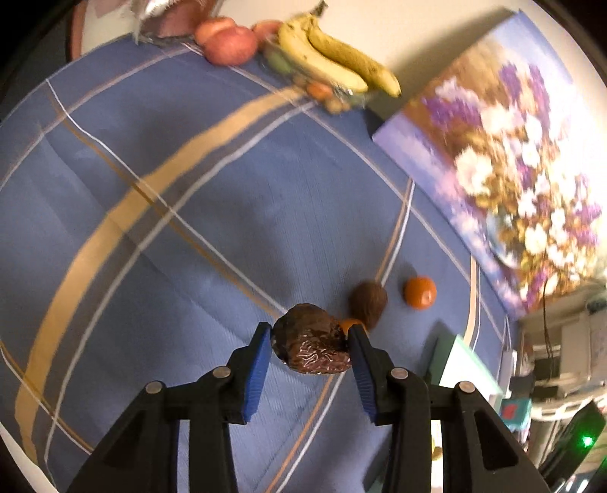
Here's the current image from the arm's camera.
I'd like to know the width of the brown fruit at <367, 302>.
3.4 cm.
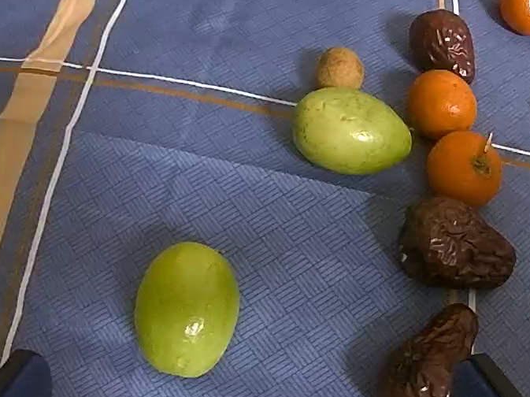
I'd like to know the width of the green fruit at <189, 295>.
3.7 cm.
